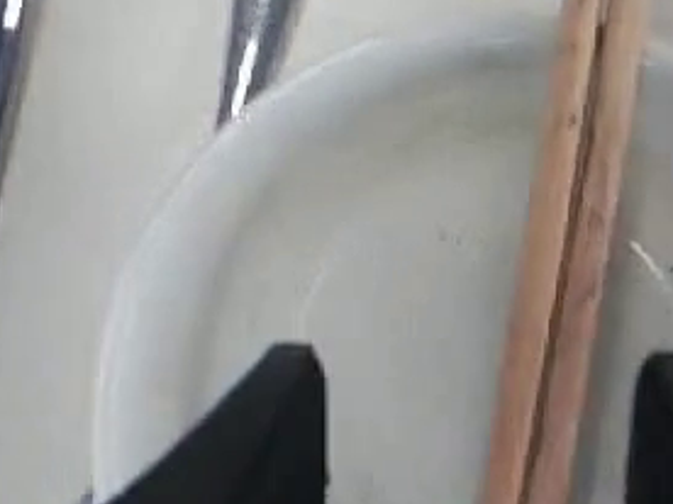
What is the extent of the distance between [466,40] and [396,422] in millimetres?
86

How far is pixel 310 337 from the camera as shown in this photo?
0.24 metres

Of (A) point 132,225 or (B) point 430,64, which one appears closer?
(B) point 430,64

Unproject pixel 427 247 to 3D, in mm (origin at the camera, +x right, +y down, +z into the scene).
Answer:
(18, -1, 236)

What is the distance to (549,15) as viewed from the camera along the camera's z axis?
0.23 m

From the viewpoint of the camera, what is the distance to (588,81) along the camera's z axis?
0.621 feet

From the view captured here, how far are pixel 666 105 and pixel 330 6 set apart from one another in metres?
0.08

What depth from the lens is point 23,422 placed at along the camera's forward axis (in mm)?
255

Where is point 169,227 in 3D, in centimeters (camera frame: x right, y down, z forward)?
(-2.6, -0.4, 19.2)

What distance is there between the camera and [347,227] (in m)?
0.24

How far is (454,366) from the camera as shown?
237mm

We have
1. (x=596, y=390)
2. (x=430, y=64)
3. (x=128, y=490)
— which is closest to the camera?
(x=128, y=490)

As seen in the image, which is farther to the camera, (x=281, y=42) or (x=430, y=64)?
(x=281, y=42)

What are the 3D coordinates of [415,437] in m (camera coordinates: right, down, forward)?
(0.016, 0.036, 0.239)

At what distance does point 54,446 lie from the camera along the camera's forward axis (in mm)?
255

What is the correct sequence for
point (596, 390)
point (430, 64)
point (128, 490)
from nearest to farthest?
point (128, 490) → point (430, 64) → point (596, 390)

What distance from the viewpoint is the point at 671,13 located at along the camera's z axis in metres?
0.23

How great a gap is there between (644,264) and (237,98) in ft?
0.28

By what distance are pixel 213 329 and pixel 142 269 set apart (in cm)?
2.5

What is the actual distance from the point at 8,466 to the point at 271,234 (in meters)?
0.08

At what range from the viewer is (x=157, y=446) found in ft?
0.67

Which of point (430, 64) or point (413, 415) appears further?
point (413, 415)

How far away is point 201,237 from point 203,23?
0.06 m
